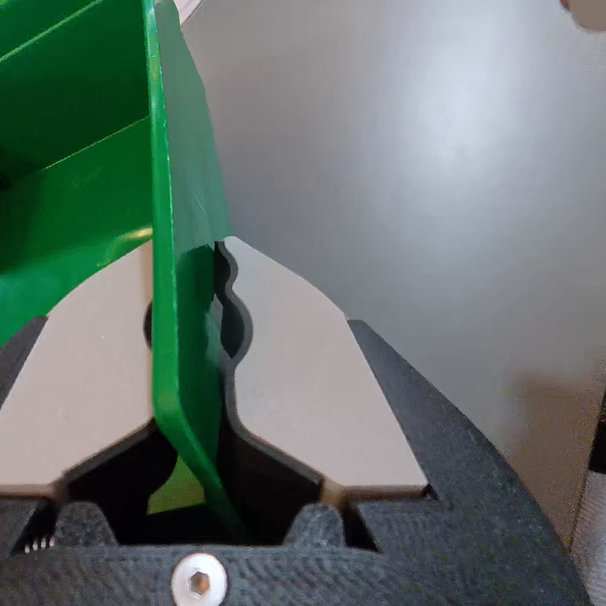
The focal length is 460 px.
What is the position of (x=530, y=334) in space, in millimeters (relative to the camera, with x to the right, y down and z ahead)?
(92, 12, 227)

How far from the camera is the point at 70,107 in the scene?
27.5 cm

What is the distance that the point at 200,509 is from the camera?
112 millimetres

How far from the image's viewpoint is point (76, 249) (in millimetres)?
244

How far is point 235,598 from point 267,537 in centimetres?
7.3

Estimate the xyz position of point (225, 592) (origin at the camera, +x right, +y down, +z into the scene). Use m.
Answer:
(-0.009, 0.031, 0.051)

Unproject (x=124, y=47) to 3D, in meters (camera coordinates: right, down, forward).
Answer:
(-0.112, -0.159, 0.258)

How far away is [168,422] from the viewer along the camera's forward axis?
0.246 ft

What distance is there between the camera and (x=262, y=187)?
29.8cm

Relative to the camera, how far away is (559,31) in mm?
327

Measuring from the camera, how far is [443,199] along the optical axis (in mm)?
272

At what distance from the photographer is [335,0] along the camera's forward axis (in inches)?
15.82

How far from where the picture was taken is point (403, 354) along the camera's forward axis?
0.752 ft
